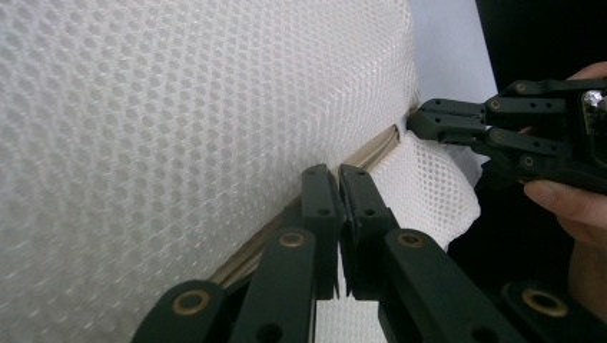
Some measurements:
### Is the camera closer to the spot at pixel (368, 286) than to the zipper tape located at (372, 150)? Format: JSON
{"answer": true}

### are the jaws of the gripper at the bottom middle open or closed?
closed

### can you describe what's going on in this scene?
a piece of white mesh fabric fills most of the view, with a beige strip running diagonally across it. one black gripper reaches in from the bottom, and a second one comes in from the right, where a person's hand can be seen. the background behind the fabric is dark, with a pale surface near the top right.

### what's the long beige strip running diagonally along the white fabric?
it looks like the zipper of the white mesh item.

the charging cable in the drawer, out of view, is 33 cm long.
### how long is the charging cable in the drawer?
33 cm

